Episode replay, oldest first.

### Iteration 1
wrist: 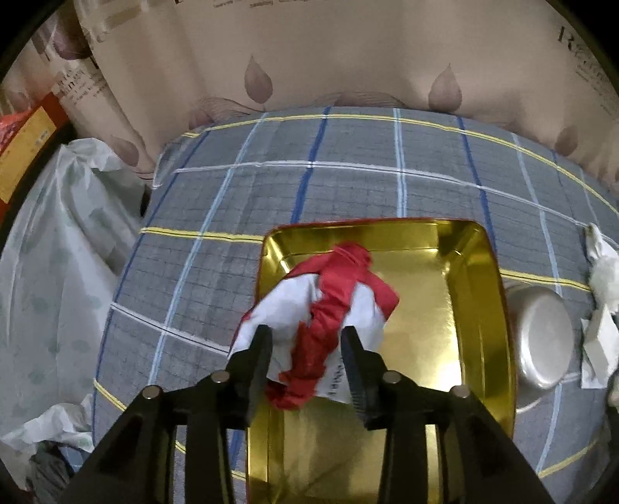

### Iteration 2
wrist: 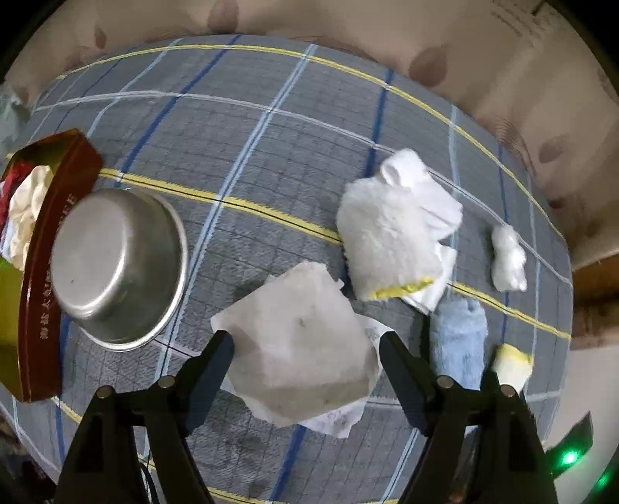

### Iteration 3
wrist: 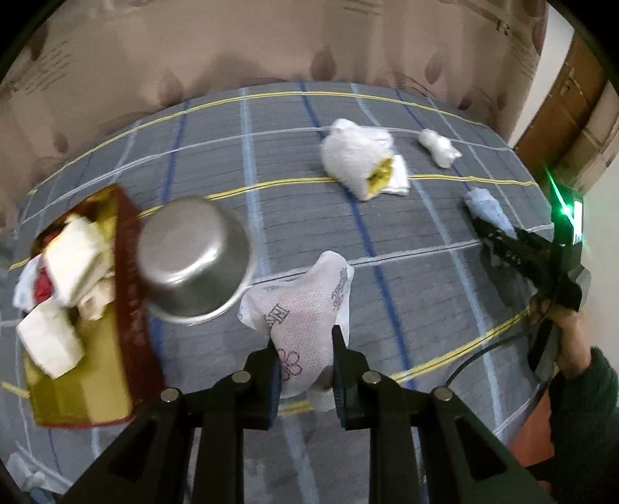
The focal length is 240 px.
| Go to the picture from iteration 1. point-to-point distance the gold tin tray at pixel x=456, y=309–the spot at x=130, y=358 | 12.9 inches |
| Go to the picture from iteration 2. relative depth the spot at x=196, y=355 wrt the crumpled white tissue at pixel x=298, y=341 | 1.1 inches |
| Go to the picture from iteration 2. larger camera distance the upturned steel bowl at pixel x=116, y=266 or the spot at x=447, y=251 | The spot at x=447, y=251 |
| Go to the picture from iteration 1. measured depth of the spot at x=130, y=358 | 7.7 inches |
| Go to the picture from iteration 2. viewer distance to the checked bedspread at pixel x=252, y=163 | 6.8 inches |
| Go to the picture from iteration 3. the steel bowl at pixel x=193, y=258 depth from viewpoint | 6.6 inches |
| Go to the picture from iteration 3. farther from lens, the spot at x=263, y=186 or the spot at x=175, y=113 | The spot at x=175, y=113 |
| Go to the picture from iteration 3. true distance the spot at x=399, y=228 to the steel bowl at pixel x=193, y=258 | 7.9 inches |
